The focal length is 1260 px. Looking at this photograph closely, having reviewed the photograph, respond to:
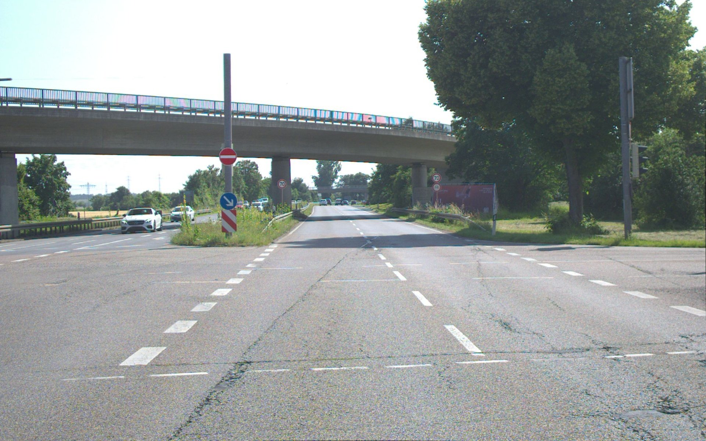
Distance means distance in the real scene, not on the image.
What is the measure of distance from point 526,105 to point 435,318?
38.8m

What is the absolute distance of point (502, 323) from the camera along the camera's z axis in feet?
51.1

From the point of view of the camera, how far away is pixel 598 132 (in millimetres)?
53591

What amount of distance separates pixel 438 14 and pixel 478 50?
2.27 m

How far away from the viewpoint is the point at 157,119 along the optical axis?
75520 millimetres

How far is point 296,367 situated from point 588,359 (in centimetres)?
289

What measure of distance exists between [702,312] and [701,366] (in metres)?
5.55

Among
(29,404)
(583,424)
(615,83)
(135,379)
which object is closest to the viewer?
(583,424)

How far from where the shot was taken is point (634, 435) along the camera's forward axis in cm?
827

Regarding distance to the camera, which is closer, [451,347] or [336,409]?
[336,409]

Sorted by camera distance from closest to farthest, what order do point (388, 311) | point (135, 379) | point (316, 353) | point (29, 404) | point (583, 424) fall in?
1. point (583, 424)
2. point (29, 404)
3. point (135, 379)
4. point (316, 353)
5. point (388, 311)

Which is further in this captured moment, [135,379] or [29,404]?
[135,379]

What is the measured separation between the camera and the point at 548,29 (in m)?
50.8

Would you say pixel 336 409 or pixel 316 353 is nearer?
pixel 336 409

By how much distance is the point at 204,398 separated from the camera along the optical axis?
31.6ft

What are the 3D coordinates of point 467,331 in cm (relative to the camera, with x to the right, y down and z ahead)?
(135, 133, 1454)

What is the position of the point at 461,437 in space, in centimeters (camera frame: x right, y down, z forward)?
(71, 140, 803)

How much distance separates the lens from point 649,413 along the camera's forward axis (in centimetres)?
915

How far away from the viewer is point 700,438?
808 centimetres

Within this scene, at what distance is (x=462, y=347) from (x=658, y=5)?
39894mm

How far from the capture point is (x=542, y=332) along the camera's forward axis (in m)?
14.5

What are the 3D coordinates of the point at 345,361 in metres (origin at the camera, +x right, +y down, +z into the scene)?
(-0.05, 1.36, 11.84)

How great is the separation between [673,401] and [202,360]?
14.6 feet
